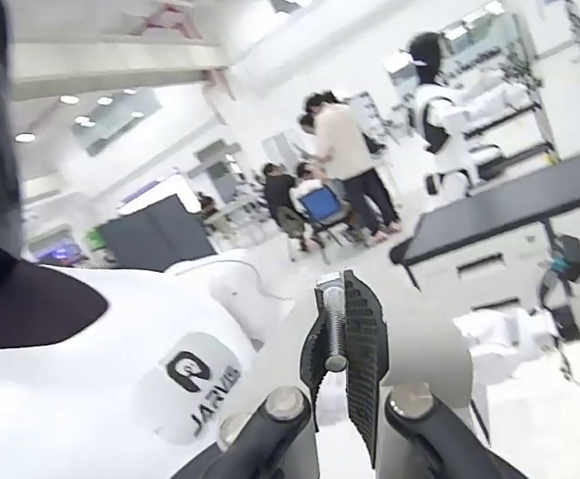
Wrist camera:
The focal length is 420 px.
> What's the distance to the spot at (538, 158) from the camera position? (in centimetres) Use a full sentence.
The spot at (538, 158) appears at a camera distance of 247.5 centimeters.
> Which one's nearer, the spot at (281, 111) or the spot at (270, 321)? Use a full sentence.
For the spot at (281, 111) versus the spot at (270, 321), closer to the camera is the spot at (270, 321).
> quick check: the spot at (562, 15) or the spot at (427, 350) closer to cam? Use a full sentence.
Checking the spot at (562, 15) against the spot at (427, 350), the one with less depth is the spot at (427, 350).
